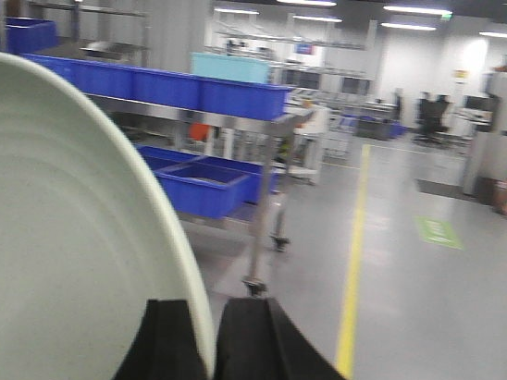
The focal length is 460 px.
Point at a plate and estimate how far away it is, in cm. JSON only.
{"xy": [50, 235], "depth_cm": 16.0}
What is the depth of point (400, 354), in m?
2.185
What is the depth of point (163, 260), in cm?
13.0
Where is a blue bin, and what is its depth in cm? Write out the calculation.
Location: (252, 101)
Opposite edges: (241, 117), (245, 83)
Apparent span = √((245 − 241)² + (117 − 83)²) = 34 px
True span ≈ 11.3 cm
Distance from the camera = focal length × true span ÷ apparent span = 460 × 11.3 ÷ 34 = 152.9 cm
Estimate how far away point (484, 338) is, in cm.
237.0
